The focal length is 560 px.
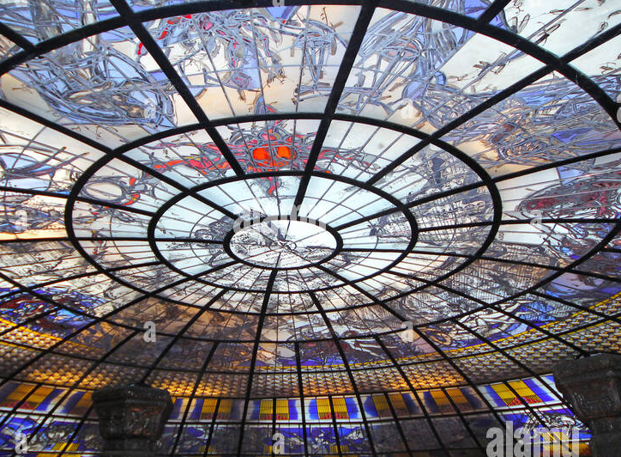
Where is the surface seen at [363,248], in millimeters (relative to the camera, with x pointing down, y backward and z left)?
(310, -8280, -765)

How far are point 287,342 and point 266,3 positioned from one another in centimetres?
844

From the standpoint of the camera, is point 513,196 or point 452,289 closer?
point 513,196

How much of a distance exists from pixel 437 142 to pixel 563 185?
172 cm

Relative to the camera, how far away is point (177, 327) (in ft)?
34.8

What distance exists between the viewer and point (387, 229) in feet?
25.5

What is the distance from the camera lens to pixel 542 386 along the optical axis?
12.6m

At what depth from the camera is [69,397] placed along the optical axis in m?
13.1

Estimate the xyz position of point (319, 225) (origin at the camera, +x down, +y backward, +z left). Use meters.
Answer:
(-0.03, -7.72, -0.11)

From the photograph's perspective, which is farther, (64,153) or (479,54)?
(64,153)

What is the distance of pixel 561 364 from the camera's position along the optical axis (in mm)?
5591

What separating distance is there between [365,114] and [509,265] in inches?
163

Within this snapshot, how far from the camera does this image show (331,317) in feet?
34.8

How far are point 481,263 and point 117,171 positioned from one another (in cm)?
542

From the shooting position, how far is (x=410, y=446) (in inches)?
616

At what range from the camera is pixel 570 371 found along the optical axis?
18.0 ft

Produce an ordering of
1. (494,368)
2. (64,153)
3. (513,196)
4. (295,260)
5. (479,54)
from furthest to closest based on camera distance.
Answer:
(494,368), (295,260), (513,196), (64,153), (479,54)

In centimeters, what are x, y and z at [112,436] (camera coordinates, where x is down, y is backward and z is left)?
(269, -692, 256)

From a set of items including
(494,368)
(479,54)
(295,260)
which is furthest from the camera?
(494,368)

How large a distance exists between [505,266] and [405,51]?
15.6ft

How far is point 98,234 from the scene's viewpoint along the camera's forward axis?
749cm

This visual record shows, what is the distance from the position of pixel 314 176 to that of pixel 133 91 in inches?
94.5

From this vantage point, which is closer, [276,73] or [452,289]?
[276,73]
